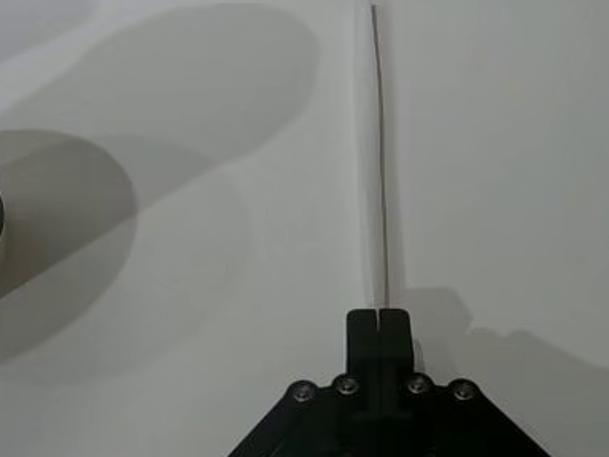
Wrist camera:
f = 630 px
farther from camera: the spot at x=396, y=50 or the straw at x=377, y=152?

The spot at x=396, y=50.

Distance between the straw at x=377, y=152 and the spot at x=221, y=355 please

9.4 cm.

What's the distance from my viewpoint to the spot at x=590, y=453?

16.4 cm.

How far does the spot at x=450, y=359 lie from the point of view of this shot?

17.9 cm.

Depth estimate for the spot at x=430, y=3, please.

28.9 cm.

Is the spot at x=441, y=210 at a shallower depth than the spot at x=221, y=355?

No.

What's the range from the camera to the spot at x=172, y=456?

16.4 cm.

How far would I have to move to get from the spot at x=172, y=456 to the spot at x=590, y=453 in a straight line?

10.8 cm.

